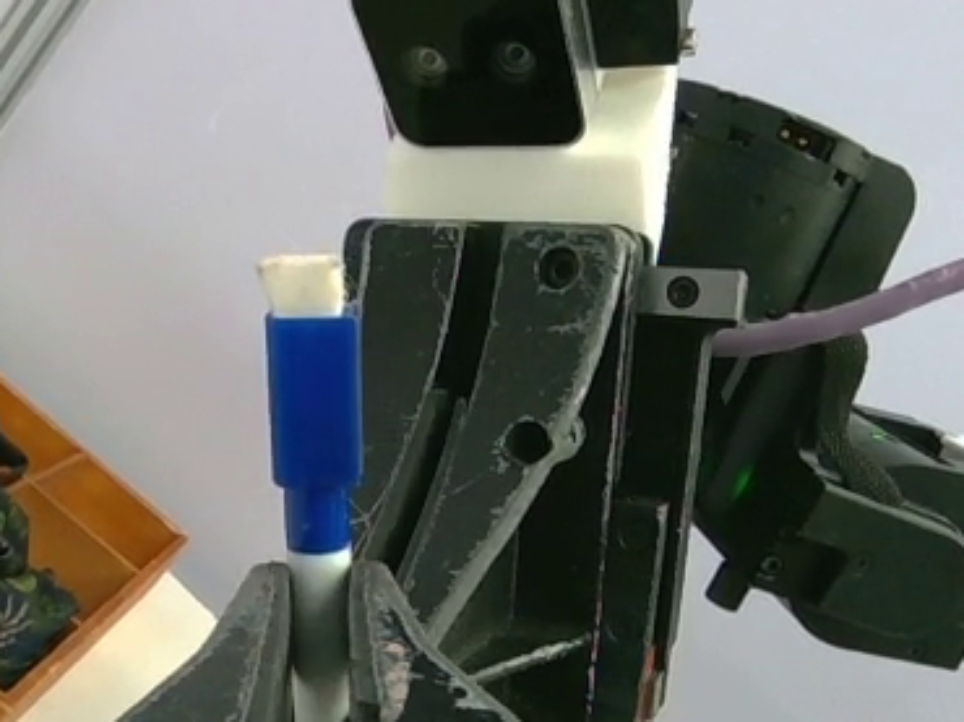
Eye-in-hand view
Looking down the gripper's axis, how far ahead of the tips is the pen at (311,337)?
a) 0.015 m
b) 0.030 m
a
